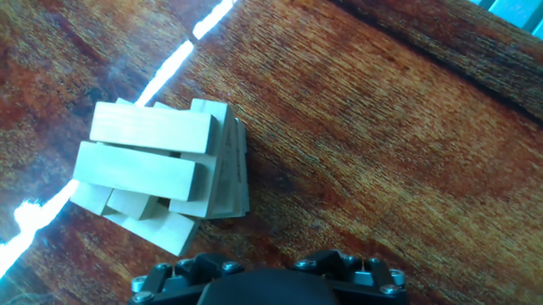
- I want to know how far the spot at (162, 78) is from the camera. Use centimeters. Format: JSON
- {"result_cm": 35.8}
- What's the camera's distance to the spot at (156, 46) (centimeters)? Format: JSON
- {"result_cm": 36.3}
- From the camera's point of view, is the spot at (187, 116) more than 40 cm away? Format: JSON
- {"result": false}
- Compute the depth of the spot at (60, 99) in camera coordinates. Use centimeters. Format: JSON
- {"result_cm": 36.8}
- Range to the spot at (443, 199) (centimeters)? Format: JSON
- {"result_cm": 31.0}
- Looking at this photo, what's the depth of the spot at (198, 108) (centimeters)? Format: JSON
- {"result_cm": 25.2}
